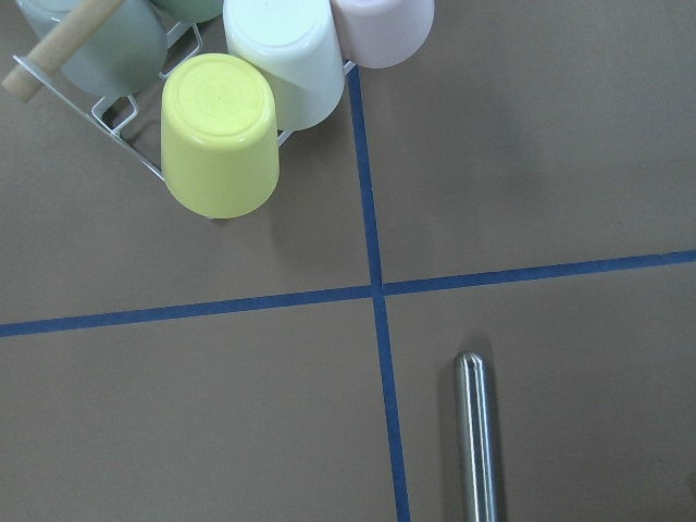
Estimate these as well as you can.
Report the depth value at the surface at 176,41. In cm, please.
It's 42.3 centimeters away.

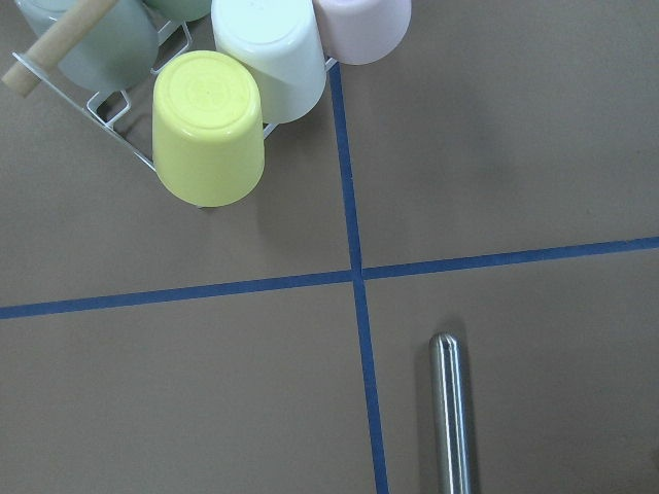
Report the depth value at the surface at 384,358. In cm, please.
It's 40.1 centimeters away.

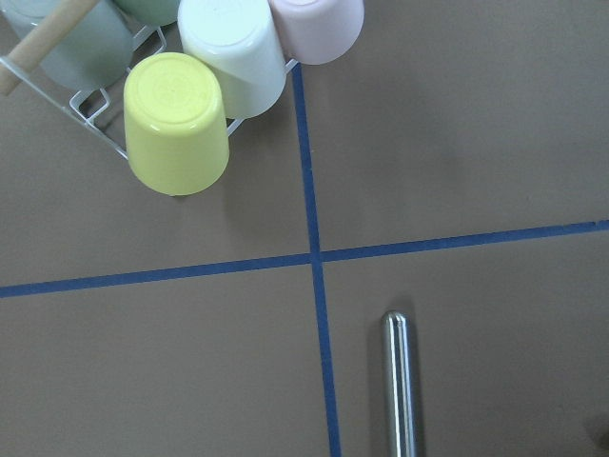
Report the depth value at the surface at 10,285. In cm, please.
It's 40.7 centimeters away.

